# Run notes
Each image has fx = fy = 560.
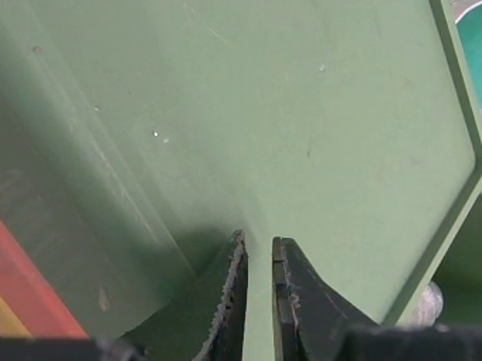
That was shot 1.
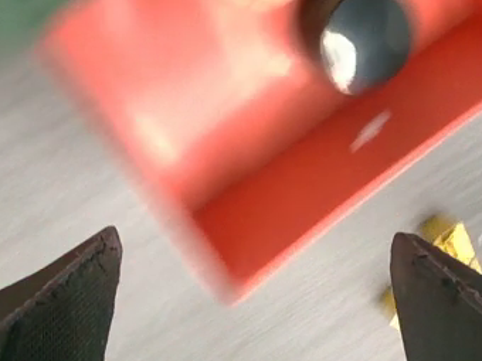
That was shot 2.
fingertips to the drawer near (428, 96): 130 mm
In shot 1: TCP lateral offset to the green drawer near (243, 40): 5 mm to the left
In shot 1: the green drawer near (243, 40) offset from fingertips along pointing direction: 49 mm
